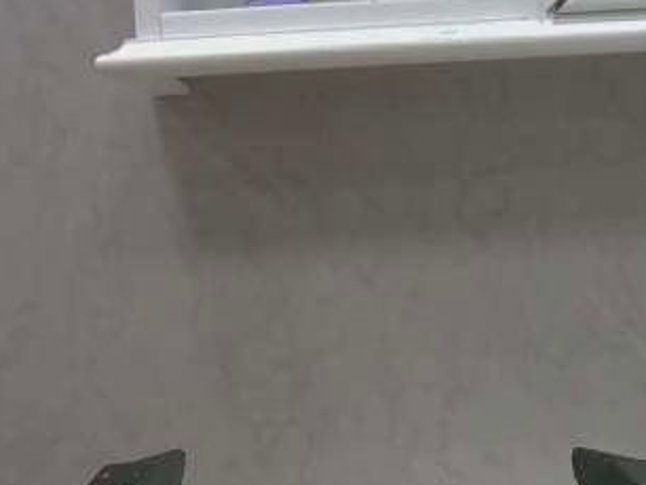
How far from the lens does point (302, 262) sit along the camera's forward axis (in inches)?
26.16

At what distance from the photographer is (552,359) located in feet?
2.12

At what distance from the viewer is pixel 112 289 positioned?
2.244ft

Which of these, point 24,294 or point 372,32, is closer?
point 372,32

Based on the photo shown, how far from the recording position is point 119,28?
65.8cm

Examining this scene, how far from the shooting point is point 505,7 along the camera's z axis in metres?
0.55

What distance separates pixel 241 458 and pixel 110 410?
0.384 feet

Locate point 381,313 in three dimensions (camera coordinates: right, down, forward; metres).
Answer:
(0.047, 0.057, 0.660)

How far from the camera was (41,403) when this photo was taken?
69.8cm

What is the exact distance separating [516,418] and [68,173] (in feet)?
1.35

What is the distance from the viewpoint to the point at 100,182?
680mm

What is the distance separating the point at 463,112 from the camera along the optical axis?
0.64 metres

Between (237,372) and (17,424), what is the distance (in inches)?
7.73

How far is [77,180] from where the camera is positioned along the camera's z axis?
2.237 ft

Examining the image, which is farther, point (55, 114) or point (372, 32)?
point (55, 114)

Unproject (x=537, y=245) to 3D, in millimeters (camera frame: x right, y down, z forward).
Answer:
(166, 3, 642)

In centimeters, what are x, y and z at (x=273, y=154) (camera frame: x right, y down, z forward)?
(-3.9, -6.8, 66.1)

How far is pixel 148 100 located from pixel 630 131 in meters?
0.38

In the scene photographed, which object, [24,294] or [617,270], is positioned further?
[24,294]

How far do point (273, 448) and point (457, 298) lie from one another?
0.19 m

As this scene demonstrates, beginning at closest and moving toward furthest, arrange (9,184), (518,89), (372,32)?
(372,32) < (518,89) < (9,184)

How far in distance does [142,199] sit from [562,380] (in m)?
0.36

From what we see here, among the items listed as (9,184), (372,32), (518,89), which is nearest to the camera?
(372,32)
